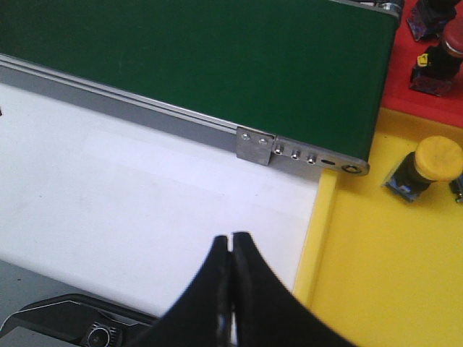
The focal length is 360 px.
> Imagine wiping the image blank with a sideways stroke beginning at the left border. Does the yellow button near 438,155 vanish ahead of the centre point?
No.
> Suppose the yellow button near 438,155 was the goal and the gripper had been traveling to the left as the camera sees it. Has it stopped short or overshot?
Overshot.
